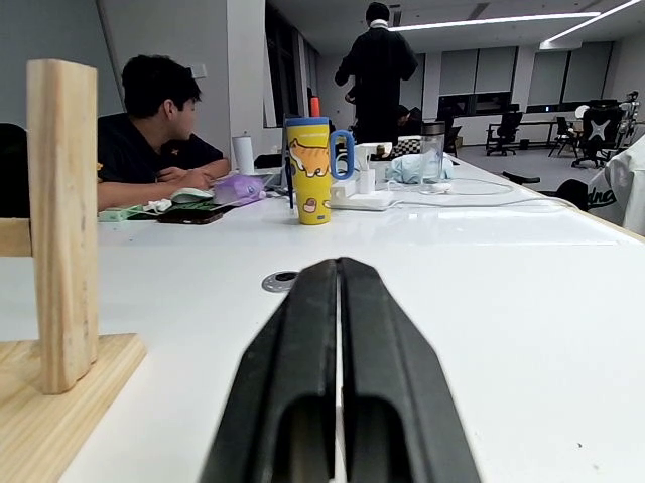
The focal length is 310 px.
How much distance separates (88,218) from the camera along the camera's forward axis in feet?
0.68

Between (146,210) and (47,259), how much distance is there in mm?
715

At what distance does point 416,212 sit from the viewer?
68.1 centimetres

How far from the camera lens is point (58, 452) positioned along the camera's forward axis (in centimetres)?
18.1

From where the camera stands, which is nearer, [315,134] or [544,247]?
[544,247]

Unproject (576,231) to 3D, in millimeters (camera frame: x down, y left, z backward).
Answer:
(-40, -411, -507)

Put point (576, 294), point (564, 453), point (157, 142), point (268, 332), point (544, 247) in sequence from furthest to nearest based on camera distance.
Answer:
point (157, 142), point (544, 247), point (576, 294), point (564, 453), point (268, 332)

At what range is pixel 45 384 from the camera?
0.21m

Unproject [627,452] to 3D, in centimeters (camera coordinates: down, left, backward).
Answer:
(11.5, -17.5, -17.3)

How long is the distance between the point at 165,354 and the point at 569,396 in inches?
12.79

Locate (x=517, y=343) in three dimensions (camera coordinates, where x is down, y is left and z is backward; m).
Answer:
(0.076, -0.164, -0.267)

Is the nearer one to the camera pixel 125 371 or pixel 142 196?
pixel 125 371

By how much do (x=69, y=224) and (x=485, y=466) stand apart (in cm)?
28.9

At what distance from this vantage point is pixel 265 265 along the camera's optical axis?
456mm

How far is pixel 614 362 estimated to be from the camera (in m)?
0.24

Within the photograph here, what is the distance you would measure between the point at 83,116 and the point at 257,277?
10.43 inches

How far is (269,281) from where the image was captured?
40.0 cm

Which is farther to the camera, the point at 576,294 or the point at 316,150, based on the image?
the point at 316,150

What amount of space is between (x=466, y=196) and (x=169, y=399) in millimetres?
764

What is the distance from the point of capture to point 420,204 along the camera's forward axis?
74.2 cm

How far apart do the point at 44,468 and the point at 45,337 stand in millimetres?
80

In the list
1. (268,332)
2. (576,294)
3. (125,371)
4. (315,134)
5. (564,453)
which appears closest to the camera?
(268,332)

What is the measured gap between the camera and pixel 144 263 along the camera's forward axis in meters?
0.49
